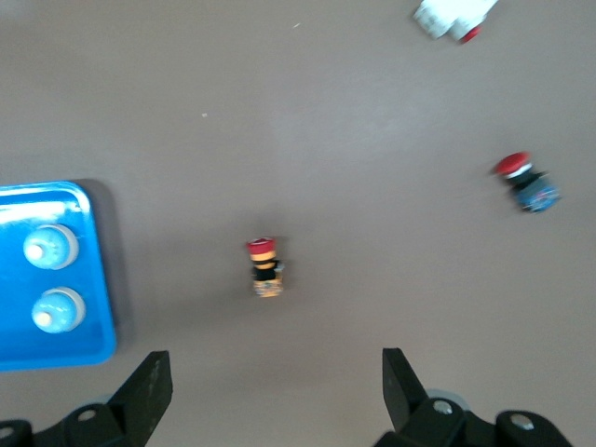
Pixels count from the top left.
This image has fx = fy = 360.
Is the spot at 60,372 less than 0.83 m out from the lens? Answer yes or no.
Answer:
Yes
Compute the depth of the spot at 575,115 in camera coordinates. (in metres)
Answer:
0.467
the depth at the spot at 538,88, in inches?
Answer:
18.2
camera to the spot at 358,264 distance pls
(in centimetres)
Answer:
50.9
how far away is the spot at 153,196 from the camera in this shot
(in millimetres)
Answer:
505
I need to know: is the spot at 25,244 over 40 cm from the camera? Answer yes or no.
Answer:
Yes
